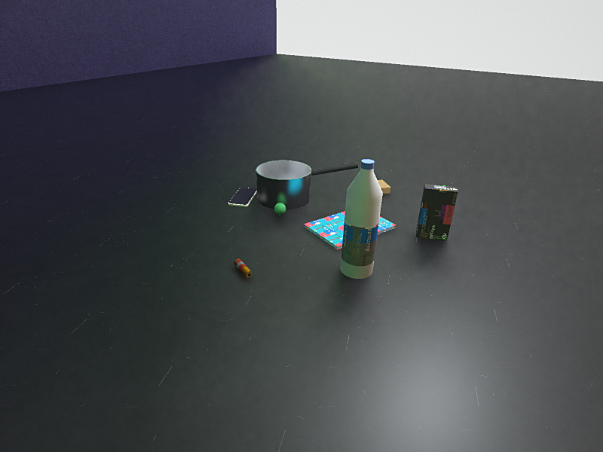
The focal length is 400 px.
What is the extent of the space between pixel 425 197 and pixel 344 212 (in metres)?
0.291

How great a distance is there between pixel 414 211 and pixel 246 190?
2.072 ft

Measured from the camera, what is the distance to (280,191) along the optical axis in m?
1.392

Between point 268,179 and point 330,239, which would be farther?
point 268,179

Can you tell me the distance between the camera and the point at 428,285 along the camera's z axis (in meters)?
1.053

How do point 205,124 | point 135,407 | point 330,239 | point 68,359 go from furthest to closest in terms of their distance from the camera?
point 205,124 > point 330,239 > point 68,359 > point 135,407

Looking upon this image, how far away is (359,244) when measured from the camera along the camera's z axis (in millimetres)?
1023

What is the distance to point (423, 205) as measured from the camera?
1.223 metres

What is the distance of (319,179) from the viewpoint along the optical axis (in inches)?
66.36

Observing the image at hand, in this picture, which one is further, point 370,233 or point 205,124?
point 205,124

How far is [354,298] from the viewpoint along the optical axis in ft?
3.279

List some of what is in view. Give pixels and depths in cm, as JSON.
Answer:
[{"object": "phone", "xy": [243, 196], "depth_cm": 149.5}, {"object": "bottle", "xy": [361, 223], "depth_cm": 99.5}, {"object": "pot", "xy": [289, 188], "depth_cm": 138.8}, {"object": "battery", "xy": [243, 268], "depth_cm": 106.9}]

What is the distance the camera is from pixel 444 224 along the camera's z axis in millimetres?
1237

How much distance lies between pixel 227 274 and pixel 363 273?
0.361 metres

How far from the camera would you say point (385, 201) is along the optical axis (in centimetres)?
150.9

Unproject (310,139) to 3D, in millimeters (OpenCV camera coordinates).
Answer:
(51, -467, 2192)

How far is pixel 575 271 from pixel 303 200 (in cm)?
84.8

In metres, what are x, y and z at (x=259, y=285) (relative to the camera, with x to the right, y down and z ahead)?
(-0.107, 0.153, 1.036)
